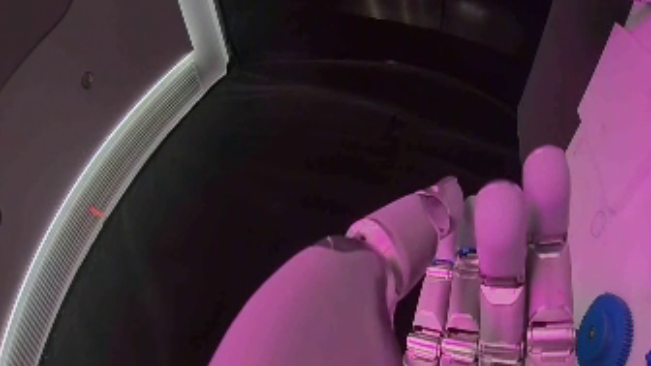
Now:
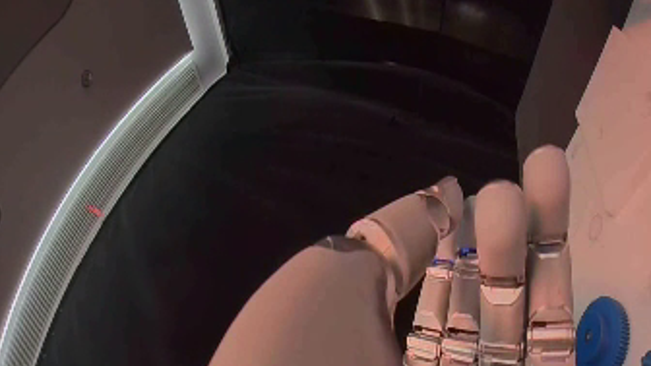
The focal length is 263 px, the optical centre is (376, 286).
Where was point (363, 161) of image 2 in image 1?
[364, 160]
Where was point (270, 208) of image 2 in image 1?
[271, 207]
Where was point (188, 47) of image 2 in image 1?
[189, 47]
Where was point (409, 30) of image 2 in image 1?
[410, 28]
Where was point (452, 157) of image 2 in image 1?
[453, 155]
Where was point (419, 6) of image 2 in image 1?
[419, 4]
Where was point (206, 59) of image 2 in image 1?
[206, 59]
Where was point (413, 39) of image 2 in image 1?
[413, 37]
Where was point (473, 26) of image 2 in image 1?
[474, 23]
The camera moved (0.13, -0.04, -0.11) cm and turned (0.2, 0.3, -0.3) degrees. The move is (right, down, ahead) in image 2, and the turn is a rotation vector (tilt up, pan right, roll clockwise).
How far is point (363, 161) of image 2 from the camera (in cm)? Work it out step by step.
Match in image 1: (364, 160)
Lens distortion: too large to triangulate
Depth ~ 78.5 cm
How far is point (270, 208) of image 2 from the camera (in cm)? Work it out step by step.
Match in image 1: (271, 207)
Lens distortion: too large to triangulate
Depth ~ 72.8 cm
